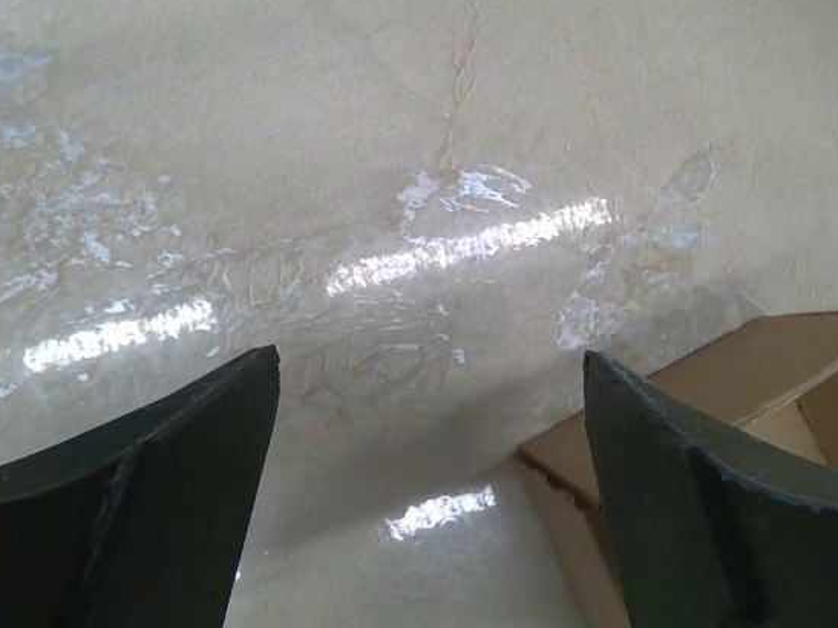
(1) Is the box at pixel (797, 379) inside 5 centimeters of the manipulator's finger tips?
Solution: nope
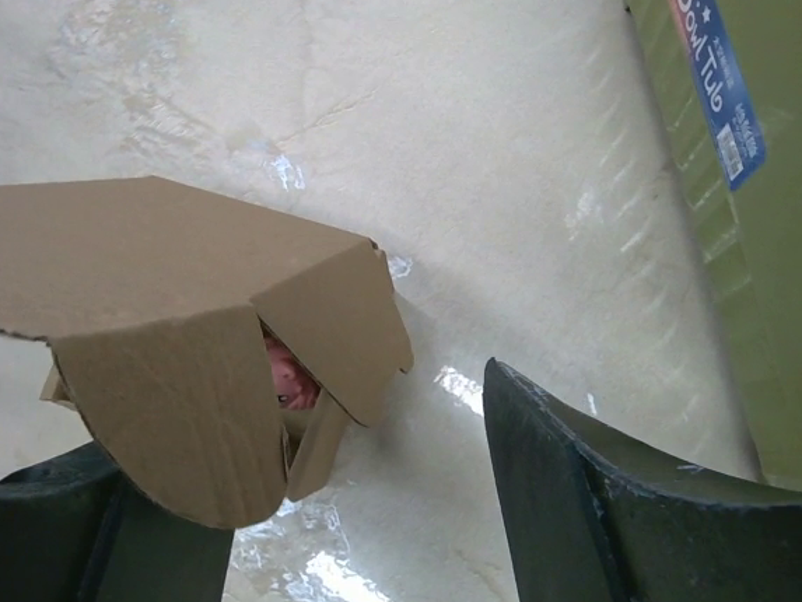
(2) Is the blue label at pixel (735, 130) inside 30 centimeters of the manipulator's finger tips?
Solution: yep
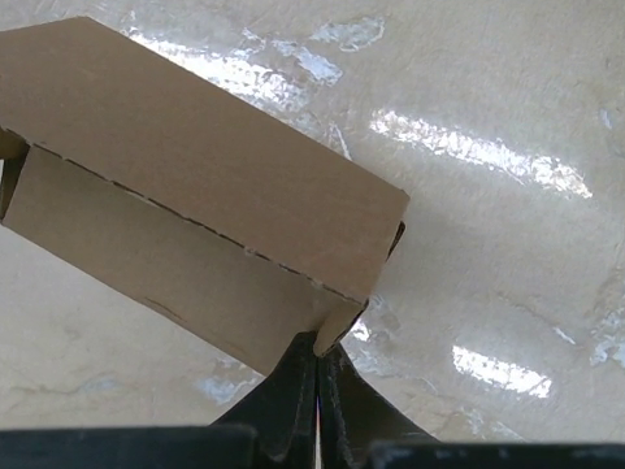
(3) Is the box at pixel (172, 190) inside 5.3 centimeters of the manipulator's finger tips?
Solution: nope
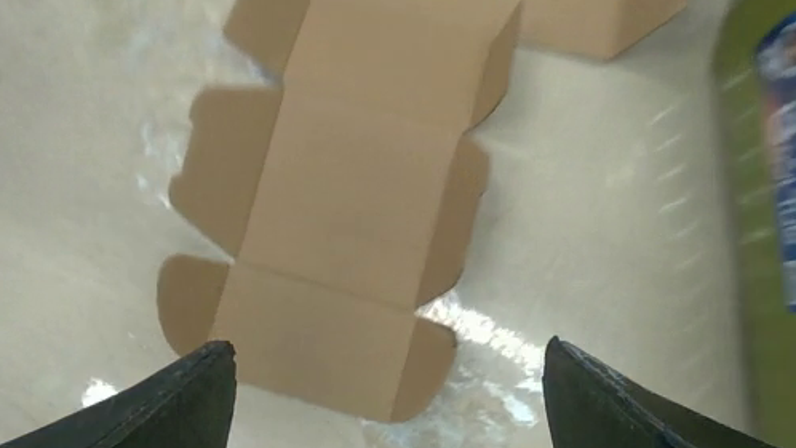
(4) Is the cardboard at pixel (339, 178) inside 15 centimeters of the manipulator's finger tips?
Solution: nope
